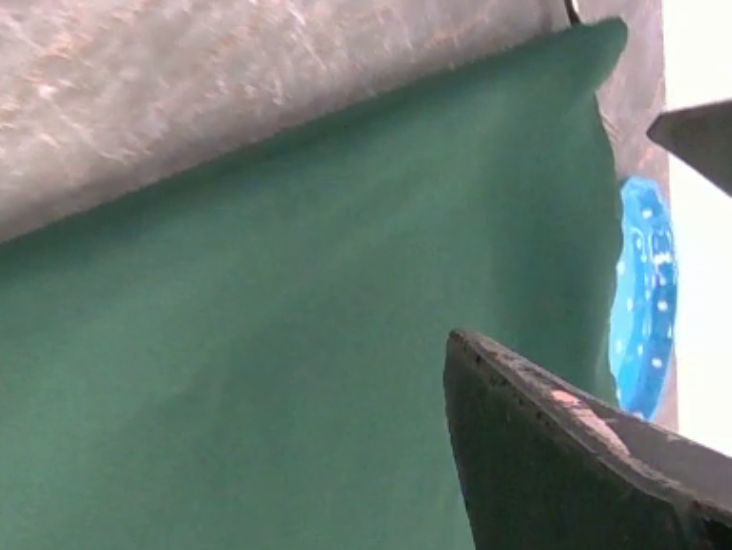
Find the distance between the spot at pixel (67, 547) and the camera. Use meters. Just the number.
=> 0.257
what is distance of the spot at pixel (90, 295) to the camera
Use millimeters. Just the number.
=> 235
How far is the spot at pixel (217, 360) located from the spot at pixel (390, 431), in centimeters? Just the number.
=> 13.1
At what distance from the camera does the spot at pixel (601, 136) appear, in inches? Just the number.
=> 21.9
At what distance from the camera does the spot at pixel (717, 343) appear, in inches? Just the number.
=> 31.7
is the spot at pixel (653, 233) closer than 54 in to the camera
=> yes
